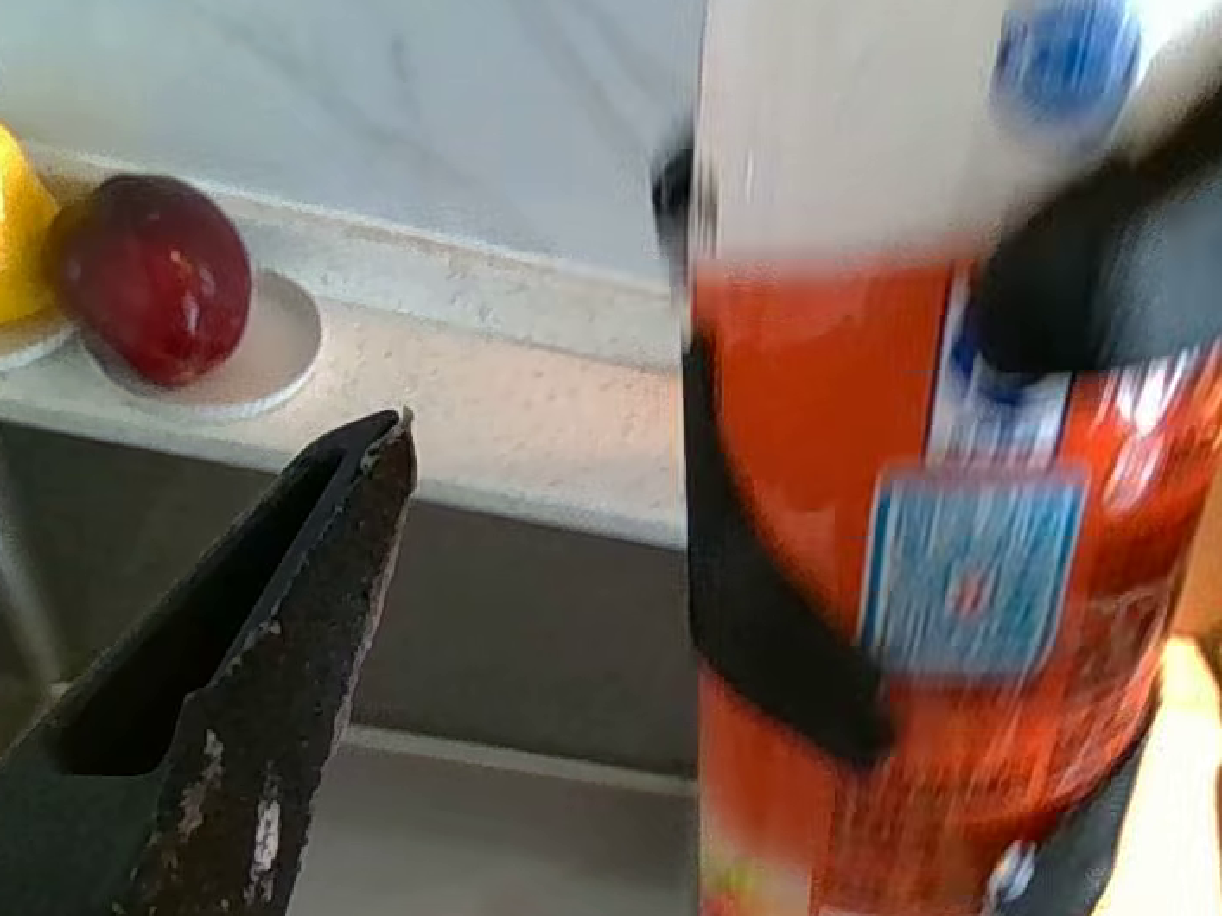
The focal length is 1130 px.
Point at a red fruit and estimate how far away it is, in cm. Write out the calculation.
Pixel: (144, 254)
Opposite edges: (96, 189), (215, 365)
Apparent size = sqrt((215 - 96)^2 + (365 - 189)^2) = 212 px
True size: about 8.2 cm
Depth = focal length * true size / apparent size = 1130 * 8.2 / 212 = 43.7 cm
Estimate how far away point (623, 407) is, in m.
0.545
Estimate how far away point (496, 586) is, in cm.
53.5
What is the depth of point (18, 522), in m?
0.499
